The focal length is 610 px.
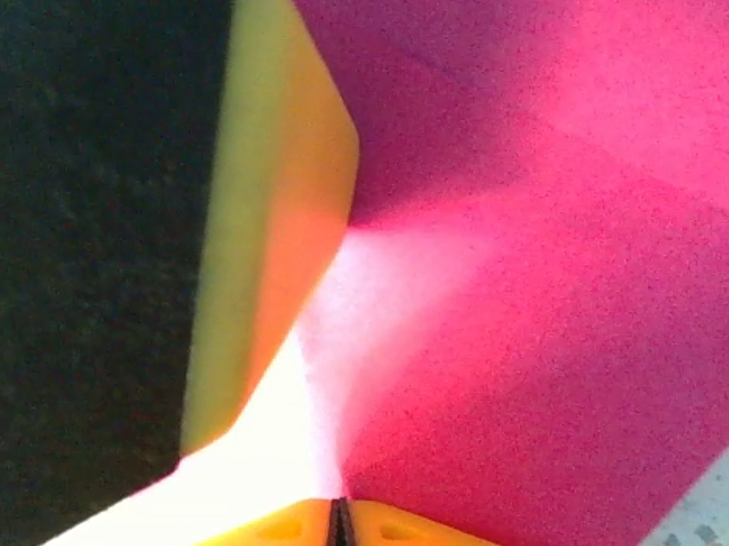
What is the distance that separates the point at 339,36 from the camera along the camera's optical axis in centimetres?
7.4

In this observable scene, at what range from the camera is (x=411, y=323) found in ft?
0.261

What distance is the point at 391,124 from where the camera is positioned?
74mm

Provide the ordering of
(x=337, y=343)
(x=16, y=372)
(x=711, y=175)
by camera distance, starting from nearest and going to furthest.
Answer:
(x=16, y=372) → (x=711, y=175) → (x=337, y=343)

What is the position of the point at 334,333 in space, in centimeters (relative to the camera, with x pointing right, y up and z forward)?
(-0.4, -0.8, 8.4)

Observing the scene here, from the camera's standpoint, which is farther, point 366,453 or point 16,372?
point 366,453

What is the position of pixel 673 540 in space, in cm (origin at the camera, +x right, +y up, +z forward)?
(3.8, -3.3, 7.5)

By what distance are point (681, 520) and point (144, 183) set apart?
7.3 cm

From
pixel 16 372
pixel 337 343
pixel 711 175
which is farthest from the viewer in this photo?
pixel 337 343

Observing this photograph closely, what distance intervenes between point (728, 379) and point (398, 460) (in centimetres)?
4.2

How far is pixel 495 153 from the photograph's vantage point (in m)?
0.071

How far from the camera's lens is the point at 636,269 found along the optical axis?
0.223ft

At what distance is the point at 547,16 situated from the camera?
0.066 metres

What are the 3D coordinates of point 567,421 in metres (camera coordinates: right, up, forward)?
(0.025, -0.018, 0.076)

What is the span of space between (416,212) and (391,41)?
20 mm

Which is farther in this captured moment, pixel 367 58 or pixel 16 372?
pixel 367 58

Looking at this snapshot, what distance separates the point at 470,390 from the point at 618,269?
0.077ft

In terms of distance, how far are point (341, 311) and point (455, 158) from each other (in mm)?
25

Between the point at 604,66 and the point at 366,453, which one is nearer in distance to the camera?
the point at 604,66

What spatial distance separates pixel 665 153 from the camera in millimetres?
64

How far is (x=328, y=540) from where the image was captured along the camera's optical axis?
0.241 ft

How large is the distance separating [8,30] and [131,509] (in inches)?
3.71

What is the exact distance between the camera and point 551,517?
0.079 meters
